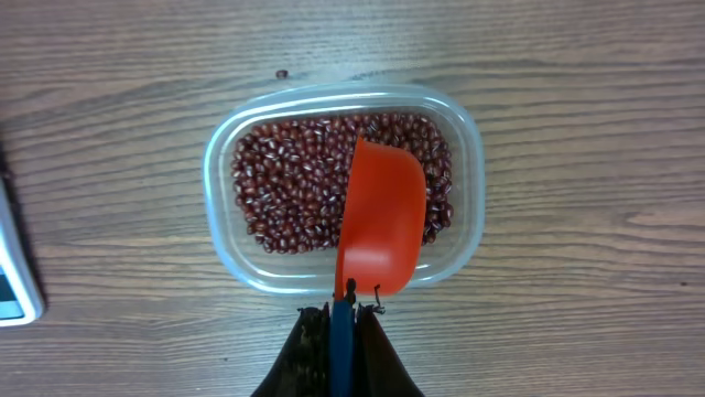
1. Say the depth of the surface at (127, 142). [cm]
Roughly 27.1 cm from the viewpoint.
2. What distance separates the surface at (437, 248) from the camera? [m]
0.229 m or so.
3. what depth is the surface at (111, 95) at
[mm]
That's 264 mm.
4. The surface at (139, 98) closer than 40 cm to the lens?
yes
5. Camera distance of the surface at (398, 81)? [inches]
It's about 10.2 in away.
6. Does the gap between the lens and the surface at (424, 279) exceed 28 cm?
no
